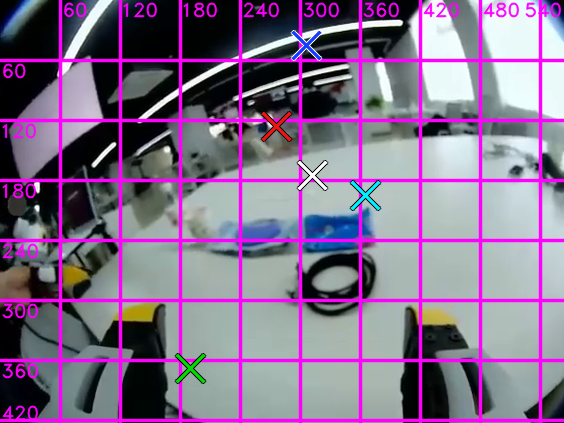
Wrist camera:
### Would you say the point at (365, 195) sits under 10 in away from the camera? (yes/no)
No.

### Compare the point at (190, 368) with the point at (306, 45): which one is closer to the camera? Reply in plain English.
It looks like the point at (190, 368) is nearer.

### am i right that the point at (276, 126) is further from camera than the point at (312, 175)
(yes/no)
Yes.

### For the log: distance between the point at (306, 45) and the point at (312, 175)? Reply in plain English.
Just about 191.6 in.

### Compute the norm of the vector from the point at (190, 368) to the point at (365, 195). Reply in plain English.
Approximately 20.0 in.

